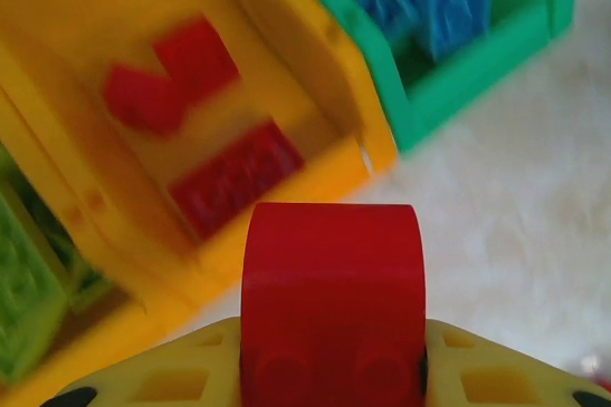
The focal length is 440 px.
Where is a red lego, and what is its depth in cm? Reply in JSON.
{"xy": [333, 322], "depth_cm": 7.5}
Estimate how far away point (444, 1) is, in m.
0.204
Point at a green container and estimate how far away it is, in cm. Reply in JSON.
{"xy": [420, 91], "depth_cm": 20.7}
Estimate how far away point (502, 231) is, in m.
0.248
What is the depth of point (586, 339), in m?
0.241
